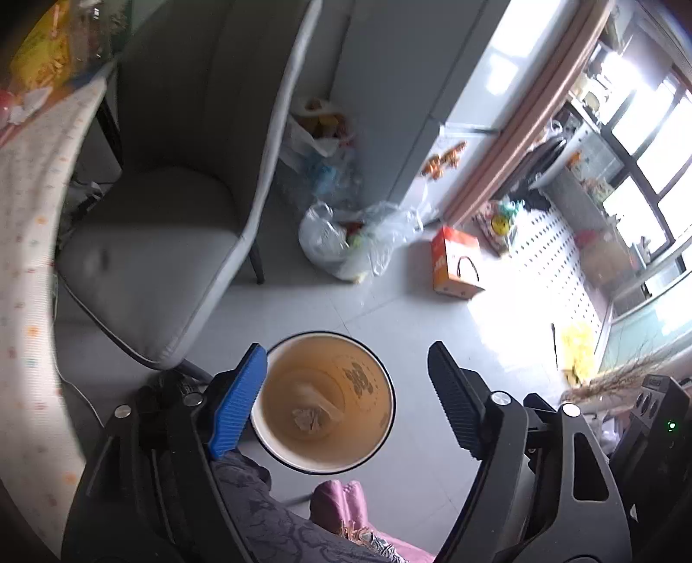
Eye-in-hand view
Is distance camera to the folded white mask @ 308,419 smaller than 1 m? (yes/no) yes
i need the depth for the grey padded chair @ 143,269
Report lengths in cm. ~38 cm
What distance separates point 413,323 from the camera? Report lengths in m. ~0.97 m
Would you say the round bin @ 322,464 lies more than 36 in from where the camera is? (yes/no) no
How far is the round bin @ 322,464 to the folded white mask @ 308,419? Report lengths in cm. ~19 cm
